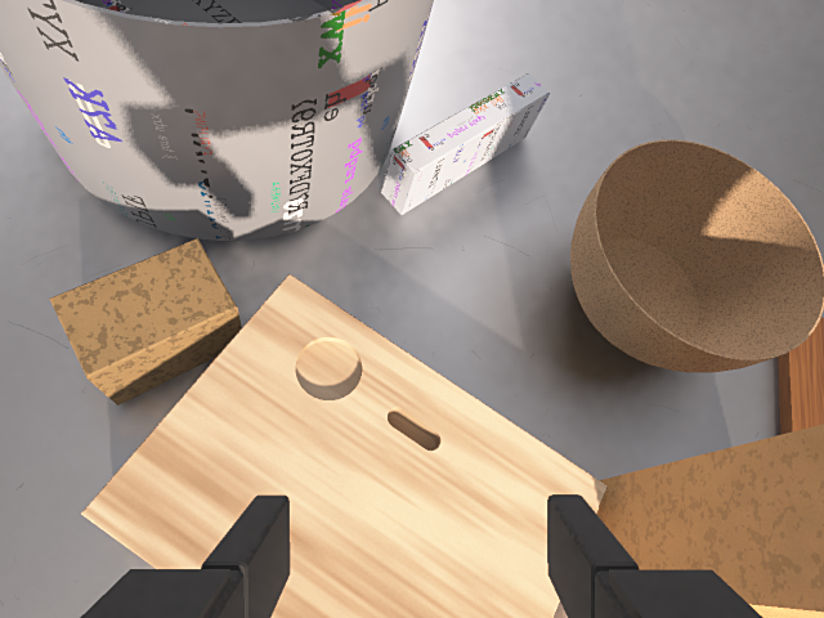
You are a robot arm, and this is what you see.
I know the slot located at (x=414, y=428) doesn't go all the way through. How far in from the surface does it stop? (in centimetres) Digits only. 1.0
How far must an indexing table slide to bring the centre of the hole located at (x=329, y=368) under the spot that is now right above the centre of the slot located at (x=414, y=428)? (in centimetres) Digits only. 4.3
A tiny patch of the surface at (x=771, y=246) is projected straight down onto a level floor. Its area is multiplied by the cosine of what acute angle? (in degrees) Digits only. 80
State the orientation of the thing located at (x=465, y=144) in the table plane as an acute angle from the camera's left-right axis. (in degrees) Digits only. 41
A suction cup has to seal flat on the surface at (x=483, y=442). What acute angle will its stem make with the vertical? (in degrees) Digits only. 0
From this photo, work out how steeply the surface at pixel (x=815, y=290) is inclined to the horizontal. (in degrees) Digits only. 89
